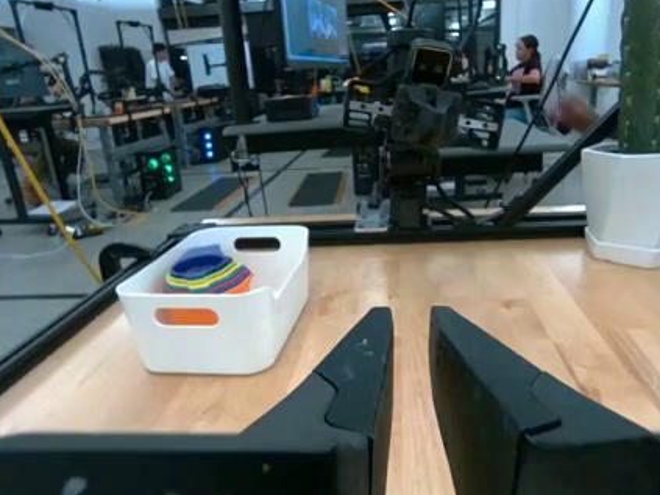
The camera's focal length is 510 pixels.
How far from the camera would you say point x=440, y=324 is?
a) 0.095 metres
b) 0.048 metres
a)
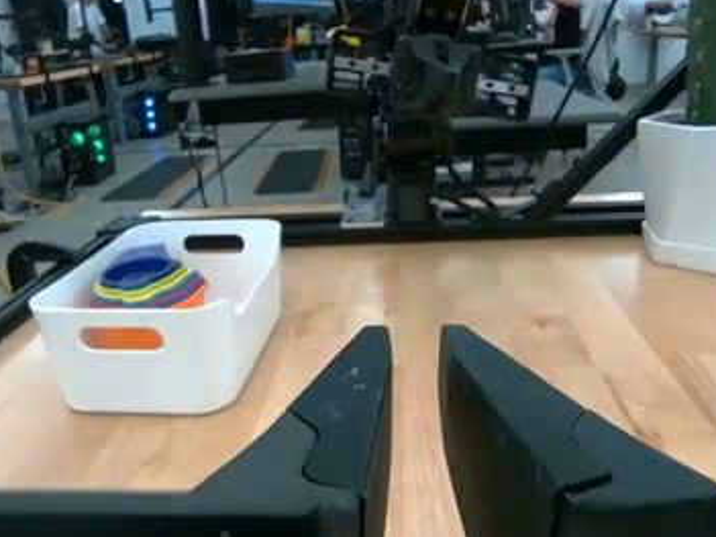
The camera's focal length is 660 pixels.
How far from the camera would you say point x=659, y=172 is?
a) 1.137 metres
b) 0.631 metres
b)
